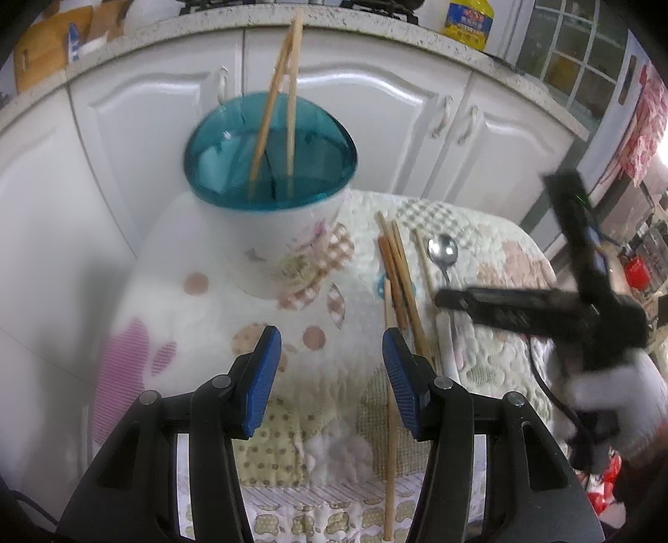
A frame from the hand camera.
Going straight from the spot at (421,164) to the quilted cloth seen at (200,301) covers 22 inches.
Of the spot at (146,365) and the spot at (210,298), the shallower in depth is the spot at (146,365).
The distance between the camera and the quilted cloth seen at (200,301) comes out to 8 inches.
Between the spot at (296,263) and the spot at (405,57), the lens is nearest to the spot at (296,263).
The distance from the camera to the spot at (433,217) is 13 inches.
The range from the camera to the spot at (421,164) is 22 inches.
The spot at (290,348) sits 8 inches from the camera.
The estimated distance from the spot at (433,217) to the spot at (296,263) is 9 inches.
